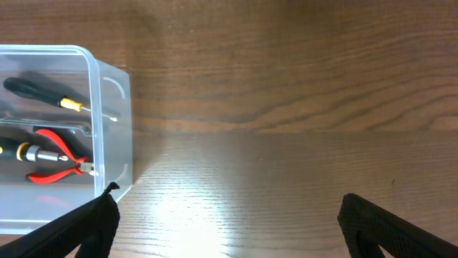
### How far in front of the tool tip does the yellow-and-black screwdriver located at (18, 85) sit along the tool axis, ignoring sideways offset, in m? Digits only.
0.232

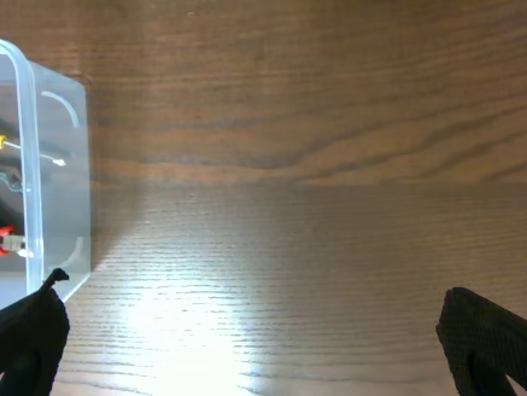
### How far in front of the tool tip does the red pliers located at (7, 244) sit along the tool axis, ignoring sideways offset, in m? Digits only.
0.191

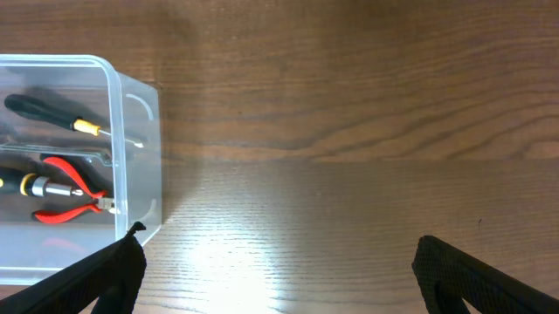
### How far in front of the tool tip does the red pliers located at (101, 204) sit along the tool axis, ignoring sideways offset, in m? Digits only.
0.191

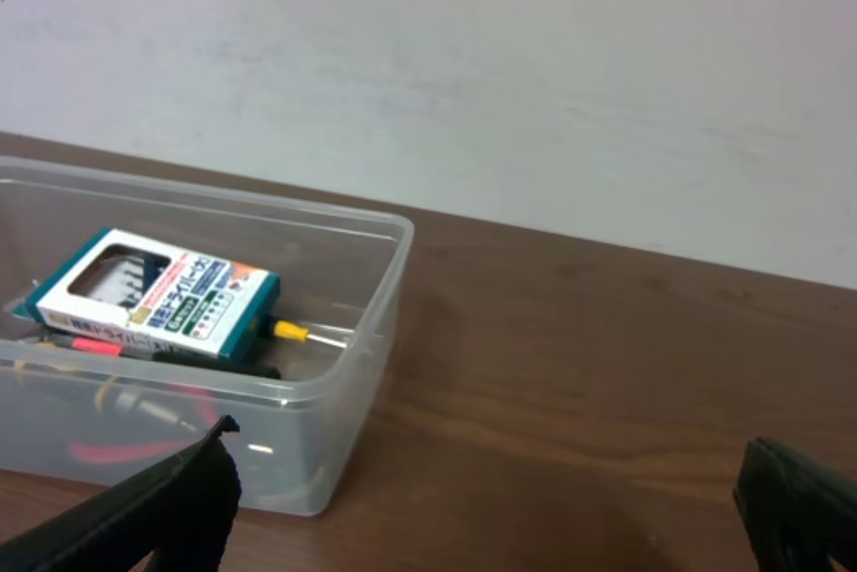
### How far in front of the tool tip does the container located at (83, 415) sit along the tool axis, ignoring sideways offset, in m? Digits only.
0.120

